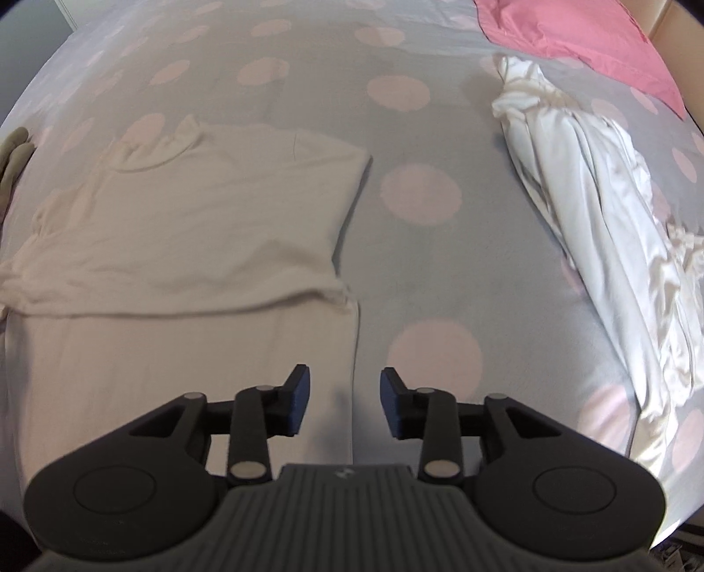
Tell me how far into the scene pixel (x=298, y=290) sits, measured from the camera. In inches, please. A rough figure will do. about 10 in
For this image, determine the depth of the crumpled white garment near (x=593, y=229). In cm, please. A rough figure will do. about 22 cm
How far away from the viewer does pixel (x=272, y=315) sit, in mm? about 249 mm
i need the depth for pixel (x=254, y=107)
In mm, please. about 331 mm
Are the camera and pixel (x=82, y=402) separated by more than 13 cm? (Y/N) Y
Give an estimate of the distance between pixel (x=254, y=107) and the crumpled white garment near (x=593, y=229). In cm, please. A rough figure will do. about 38 cm
